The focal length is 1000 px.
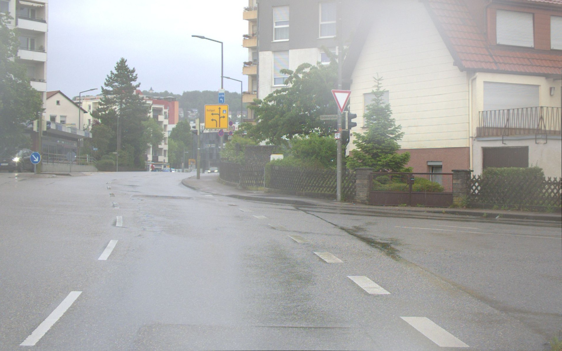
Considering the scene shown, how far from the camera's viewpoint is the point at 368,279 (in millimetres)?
12322

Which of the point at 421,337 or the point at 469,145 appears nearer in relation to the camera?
the point at 421,337

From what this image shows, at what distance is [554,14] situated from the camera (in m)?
34.7

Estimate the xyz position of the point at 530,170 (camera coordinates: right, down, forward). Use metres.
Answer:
(7.31, -0.03, 29.15)

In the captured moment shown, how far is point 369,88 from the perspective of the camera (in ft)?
126

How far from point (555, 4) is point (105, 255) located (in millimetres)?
24302

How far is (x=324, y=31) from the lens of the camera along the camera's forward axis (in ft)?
207

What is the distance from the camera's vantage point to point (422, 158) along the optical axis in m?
35.3

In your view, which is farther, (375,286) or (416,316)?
(375,286)

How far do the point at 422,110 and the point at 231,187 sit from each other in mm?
8601

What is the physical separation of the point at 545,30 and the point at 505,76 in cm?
301

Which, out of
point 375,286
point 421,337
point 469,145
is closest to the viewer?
point 421,337

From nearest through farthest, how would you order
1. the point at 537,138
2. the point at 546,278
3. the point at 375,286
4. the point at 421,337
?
the point at 421,337, the point at 375,286, the point at 546,278, the point at 537,138

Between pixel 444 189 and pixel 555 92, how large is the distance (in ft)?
18.5

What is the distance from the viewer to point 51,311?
9.57 meters

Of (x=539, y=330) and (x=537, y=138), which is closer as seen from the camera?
(x=539, y=330)

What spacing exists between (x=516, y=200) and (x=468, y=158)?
14.9 ft

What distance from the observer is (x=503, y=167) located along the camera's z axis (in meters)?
29.2

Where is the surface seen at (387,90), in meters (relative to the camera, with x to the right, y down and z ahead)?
(3.51, -2.63, 32.51)

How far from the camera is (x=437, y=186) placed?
1249 inches

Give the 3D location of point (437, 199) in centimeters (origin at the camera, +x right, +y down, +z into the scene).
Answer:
(469, 82, 2961)

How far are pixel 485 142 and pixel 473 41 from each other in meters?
3.37

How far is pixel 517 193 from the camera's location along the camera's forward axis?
94.2 feet
